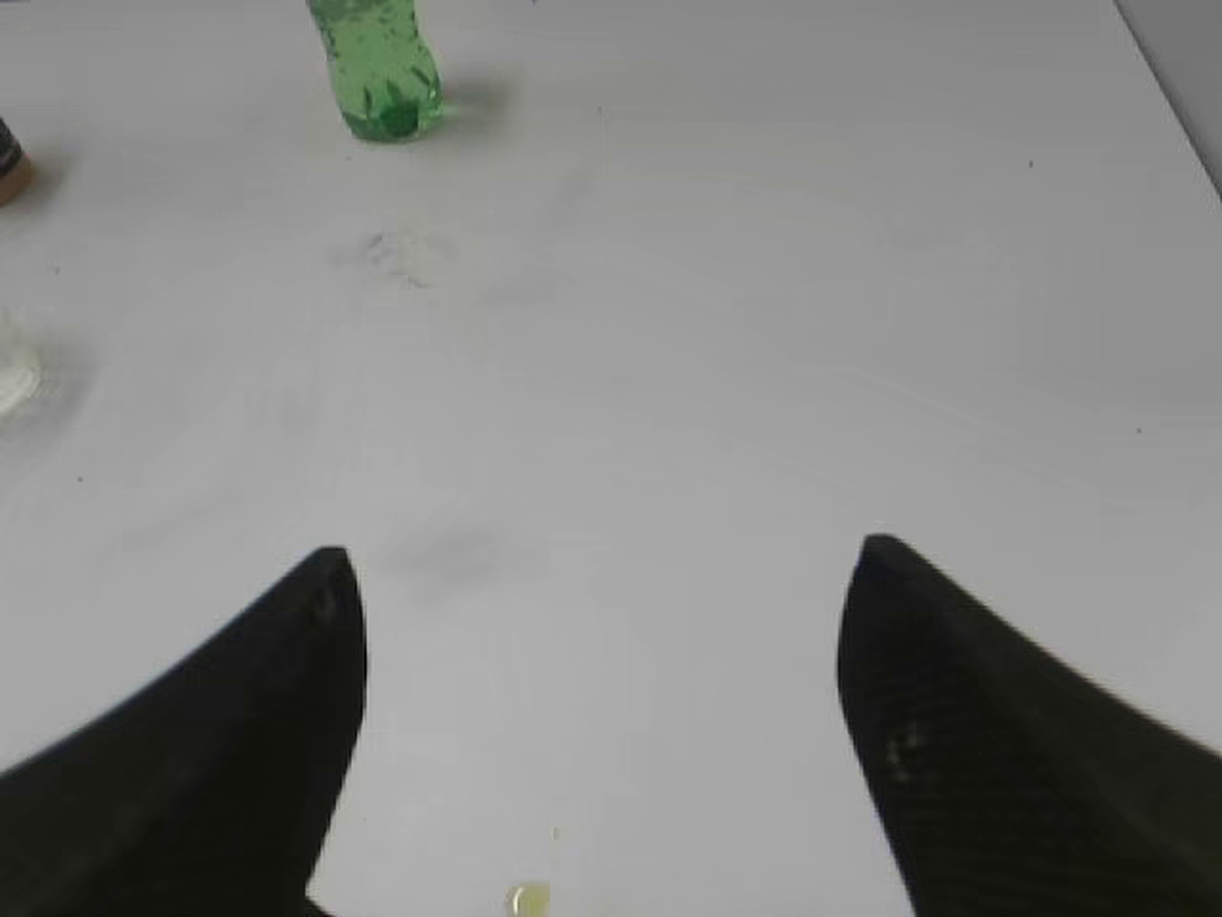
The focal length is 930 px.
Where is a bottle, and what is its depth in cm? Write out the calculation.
Position in the image: (379, 58)
Endpoints: (331, 76), (428, 49)
Size in pixels = √((428 - 331)² + (76 - 49)²) = 101 px
Real size ≈ 5.4 cm
Depth = focal length × real size / size in pixels = 930 × 5.4 / 101 = 49.7 cm
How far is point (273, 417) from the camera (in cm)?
42.7
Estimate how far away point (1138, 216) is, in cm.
47.1
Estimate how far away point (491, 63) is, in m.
0.576
